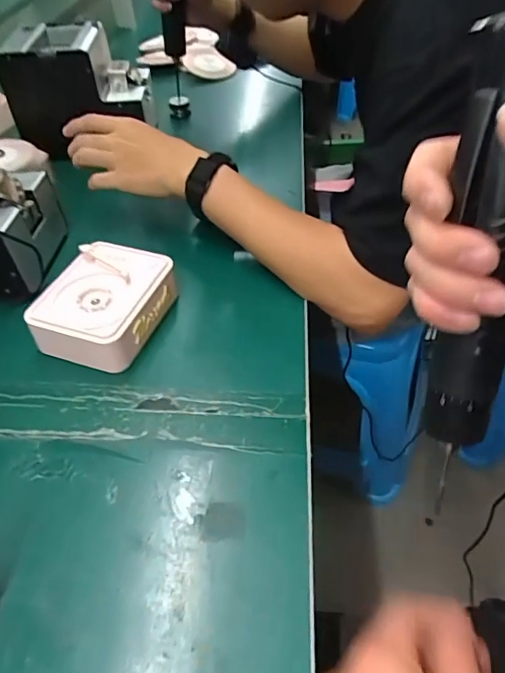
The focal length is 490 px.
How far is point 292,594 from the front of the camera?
1.023ft

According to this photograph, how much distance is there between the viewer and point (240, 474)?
376mm

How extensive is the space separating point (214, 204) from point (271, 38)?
0.377 metres

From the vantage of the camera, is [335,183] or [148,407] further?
[335,183]

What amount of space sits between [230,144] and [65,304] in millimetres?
514

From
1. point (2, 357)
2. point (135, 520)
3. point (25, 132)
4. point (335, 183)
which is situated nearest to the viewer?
point (135, 520)

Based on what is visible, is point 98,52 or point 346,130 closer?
point 98,52

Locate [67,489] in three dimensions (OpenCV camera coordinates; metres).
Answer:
(-0.139, 0.115, 0.368)

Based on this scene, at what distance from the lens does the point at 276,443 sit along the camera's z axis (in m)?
0.394

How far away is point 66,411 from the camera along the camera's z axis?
16.39 inches

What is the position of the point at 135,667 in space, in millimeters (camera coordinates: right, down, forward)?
(-70, 197, 291)

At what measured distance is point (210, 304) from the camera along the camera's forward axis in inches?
22.22

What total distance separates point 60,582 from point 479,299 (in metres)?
0.308

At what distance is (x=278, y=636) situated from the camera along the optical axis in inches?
11.75

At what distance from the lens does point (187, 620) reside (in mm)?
307

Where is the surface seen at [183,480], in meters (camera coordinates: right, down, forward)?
(-0.052, 0.110, 0.372)

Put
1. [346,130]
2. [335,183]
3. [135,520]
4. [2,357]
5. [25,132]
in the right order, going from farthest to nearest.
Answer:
1. [346,130]
2. [335,183]
3. [25,132]
4. [2,357]
5. [135,520]

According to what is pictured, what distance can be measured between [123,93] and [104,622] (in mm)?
625

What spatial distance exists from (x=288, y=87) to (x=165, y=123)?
22.5cm

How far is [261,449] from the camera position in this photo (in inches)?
15.39

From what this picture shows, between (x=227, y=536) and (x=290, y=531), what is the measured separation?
44 mm

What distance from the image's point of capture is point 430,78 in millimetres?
396
